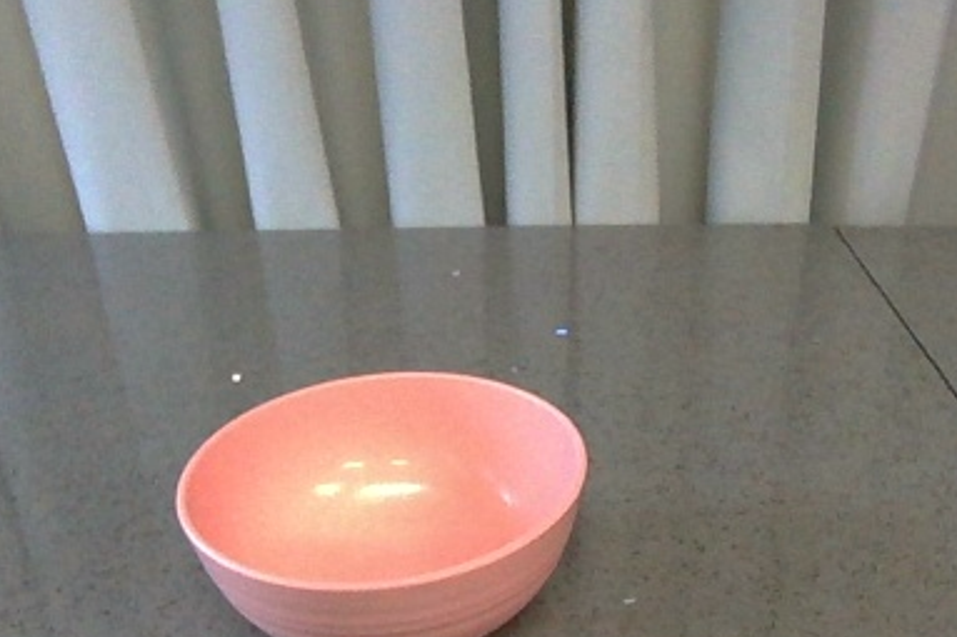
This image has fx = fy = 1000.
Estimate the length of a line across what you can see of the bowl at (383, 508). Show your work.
Actual size ≈ 12.2 cm
Opposite edges: (178, 518), (575, 518)
Size in pixels = 575 − 178 = 397 px
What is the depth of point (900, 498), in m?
0.41
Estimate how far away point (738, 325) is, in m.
0.56
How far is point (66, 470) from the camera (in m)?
0.44
